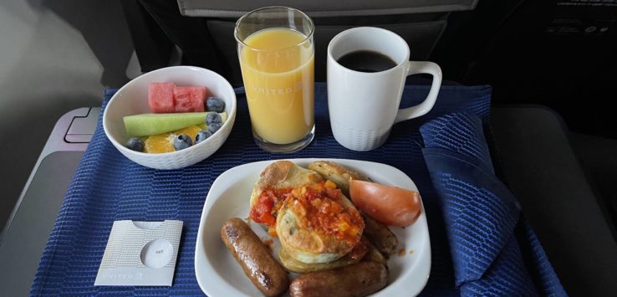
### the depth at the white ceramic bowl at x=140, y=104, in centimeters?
Around 56.5 cm.

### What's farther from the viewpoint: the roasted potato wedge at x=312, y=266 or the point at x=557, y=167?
The point at x=557, y=167 is the farther one.

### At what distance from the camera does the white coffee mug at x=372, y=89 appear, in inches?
Close to 18.9 in.

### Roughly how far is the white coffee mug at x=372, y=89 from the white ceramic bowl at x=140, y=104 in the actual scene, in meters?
Just about 0.228 m.

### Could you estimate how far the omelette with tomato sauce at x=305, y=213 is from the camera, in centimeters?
Somewhere near 44.9 cm.

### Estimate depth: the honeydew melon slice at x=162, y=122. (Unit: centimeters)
Close to 53.2 cm.

